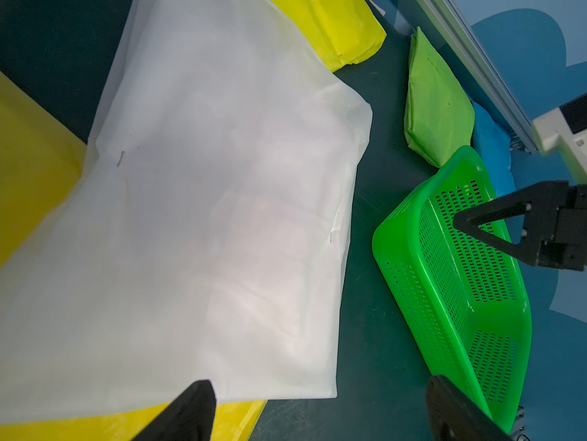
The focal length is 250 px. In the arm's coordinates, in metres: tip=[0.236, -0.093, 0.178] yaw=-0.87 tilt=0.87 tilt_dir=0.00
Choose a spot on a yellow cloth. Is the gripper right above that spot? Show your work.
Yellow cloth: at (344, 33)
Where the gripper would land: (227, 321)
Offset right in the picture: about 0.139 m
Offset up in the picture: about 0.333 m
Picture right, in the arm's axes = (cos(yaw), sin(yaw)) = (cos(-0.87), sin(-0.87)) = (0.645, -0.764)
Picture up, in the arm's axes = (-sin(yaw), cos(yaw)) = (0.764, 0.645)
Move = offset right * picture right + offset up * picture up = 0.139 * (0.645, -0.764) + 0.333 * (0.764, 0.645) = (0.344, 0.109) m
New position = tip + move = (0.236, -0.093) + (0.344, 0.109) = (0.580, 0.016) m
Length of the move = sqrt(0.344^2 + 0.109^2) = 0.361 m
Lined up (within 0.02 m)? 0.361 >= 0.02, so no
